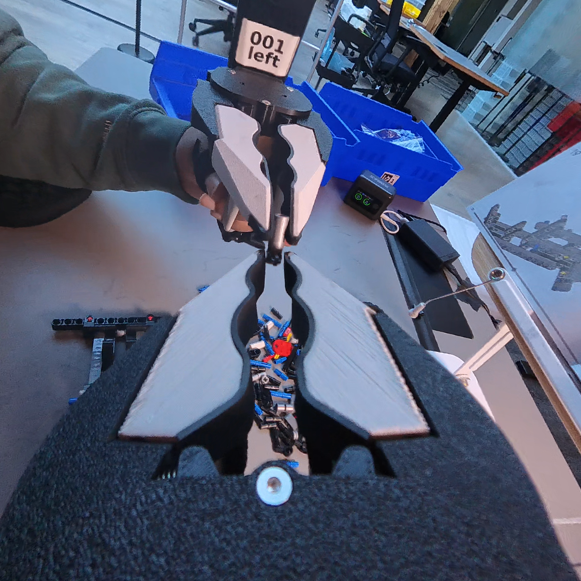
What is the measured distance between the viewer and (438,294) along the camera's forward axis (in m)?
0.530

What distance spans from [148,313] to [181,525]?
0.935ft

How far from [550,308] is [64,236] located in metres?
0.443

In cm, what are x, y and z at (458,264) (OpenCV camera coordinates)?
(32.6, -5.2, 62.1)

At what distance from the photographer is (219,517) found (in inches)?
1.88

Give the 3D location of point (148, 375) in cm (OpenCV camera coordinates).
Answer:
(-3.5, 2.1, 7.5)

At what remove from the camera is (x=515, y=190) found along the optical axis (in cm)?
32.1

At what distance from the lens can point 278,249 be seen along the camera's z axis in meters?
0.146

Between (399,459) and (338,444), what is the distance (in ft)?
0.047

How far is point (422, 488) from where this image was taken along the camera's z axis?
2.22 inches

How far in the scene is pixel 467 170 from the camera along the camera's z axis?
11.819 ft

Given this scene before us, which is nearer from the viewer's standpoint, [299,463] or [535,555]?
[535,555]

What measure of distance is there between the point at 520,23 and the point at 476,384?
695.3 cm

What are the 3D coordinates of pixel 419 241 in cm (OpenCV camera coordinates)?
(23.0, -8.9, 56.8)

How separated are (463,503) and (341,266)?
42.6 cm

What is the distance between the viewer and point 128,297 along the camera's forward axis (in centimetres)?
30.3

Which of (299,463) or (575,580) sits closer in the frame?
(575,580)

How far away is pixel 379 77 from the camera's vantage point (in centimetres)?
320.3

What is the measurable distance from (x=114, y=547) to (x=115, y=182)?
12.86 inches

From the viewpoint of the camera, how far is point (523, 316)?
24.8cm
